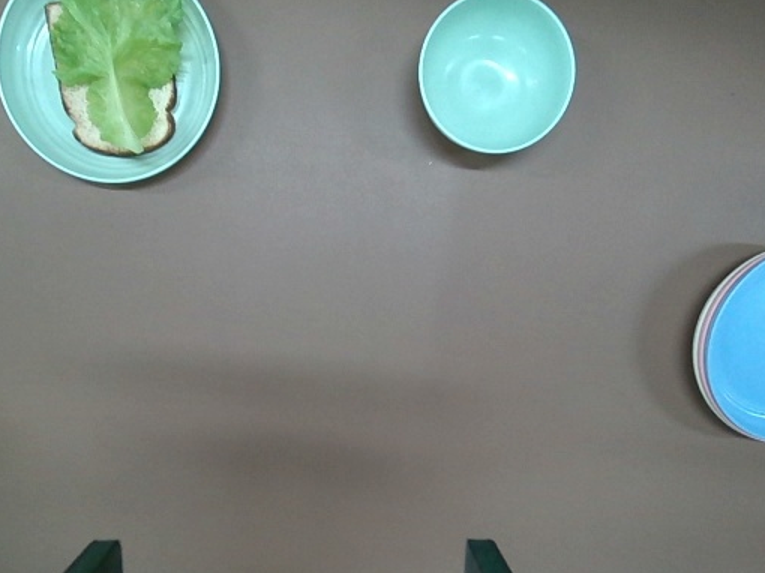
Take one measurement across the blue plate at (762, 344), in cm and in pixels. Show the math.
Actual size ≈ 16.7 cm
Edges: (756, 266), (756, 438)
Apparent size = 438 - 266 = 172 px
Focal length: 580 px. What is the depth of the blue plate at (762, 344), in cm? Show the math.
Distance = focal length * actual size / apparent size = 580 * 16.7 / 172 = 56.3 cm
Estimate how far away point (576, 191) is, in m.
0.55
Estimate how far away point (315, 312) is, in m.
0.56
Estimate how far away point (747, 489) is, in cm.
59.5
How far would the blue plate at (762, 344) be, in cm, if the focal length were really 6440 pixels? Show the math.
Distance = focal length * actual size / apparent size = 6440 * 16.7 / 172 = 625.3 cm
